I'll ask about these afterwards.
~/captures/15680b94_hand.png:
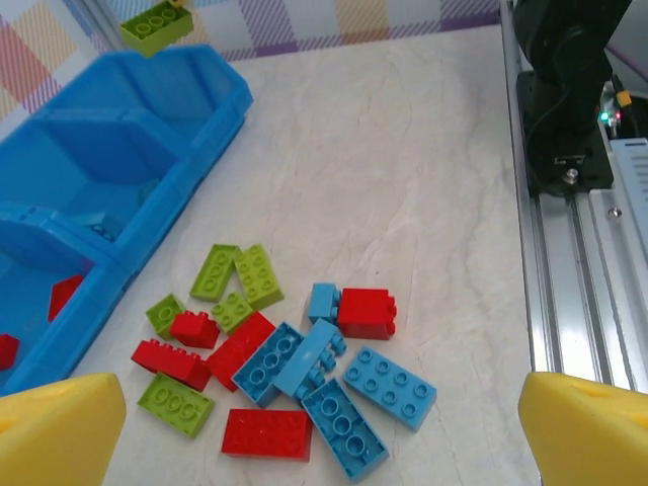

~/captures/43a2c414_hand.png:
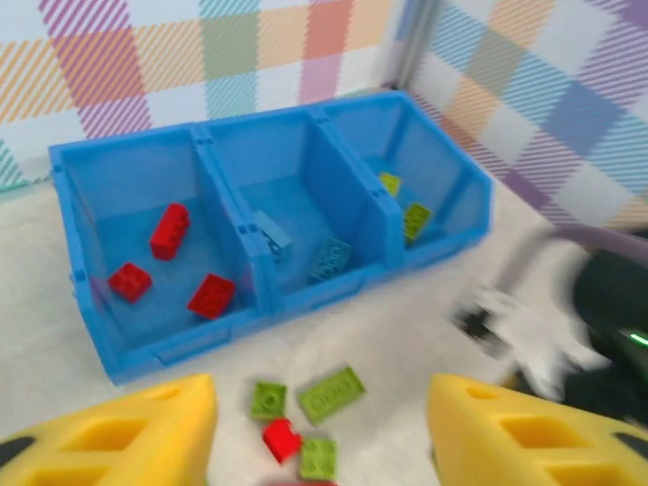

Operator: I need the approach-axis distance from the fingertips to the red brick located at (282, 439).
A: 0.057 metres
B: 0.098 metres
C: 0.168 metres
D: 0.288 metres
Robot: C
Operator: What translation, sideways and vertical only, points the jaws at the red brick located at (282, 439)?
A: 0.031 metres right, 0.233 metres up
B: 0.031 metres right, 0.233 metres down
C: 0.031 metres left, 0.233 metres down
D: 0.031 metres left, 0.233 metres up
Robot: C
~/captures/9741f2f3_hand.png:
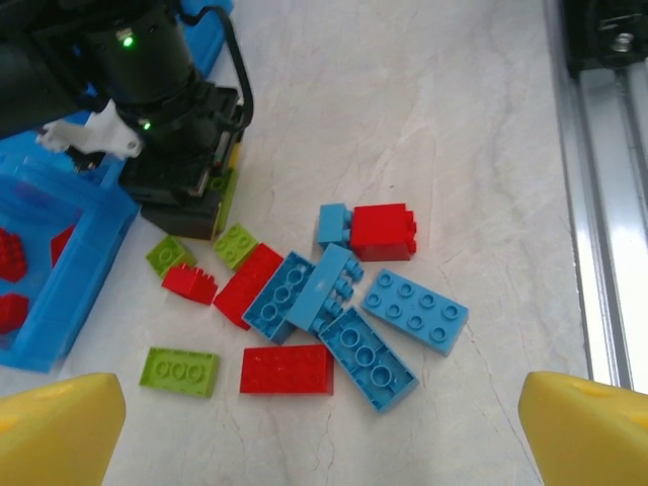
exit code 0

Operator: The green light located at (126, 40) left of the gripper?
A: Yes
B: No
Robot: A
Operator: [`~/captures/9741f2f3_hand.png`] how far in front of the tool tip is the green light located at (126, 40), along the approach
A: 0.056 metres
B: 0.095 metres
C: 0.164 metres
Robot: C
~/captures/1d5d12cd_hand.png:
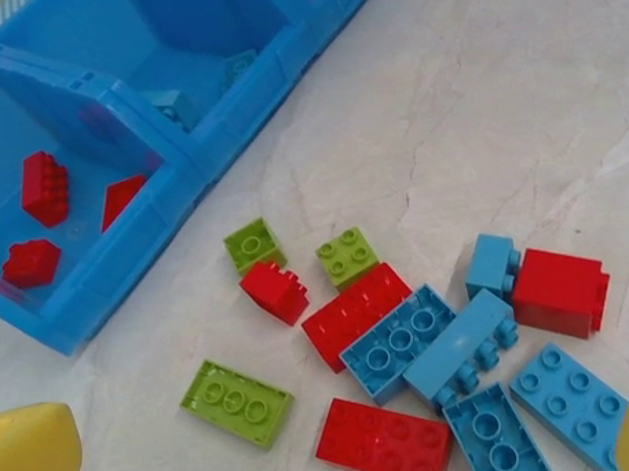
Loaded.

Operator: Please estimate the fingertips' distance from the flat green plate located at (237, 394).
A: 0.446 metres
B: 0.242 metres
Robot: B
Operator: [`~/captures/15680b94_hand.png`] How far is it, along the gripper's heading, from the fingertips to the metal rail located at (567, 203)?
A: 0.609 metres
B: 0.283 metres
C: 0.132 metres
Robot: B
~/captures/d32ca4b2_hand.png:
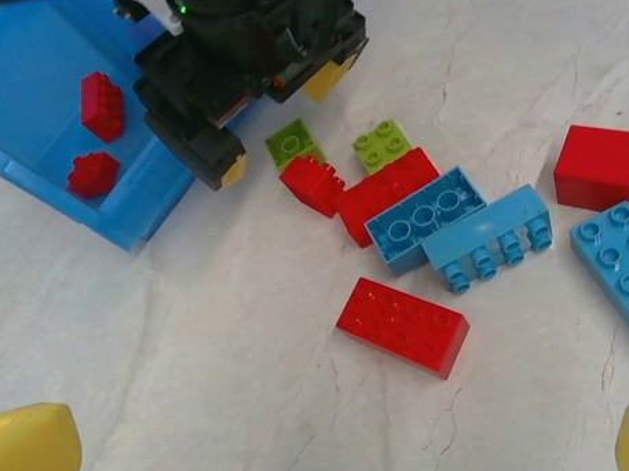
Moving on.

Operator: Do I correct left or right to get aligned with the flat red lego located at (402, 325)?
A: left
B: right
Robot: B
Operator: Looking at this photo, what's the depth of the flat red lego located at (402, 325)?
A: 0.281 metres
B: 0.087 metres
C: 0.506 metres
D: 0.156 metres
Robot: A
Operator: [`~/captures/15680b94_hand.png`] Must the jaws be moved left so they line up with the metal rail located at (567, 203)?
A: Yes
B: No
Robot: B
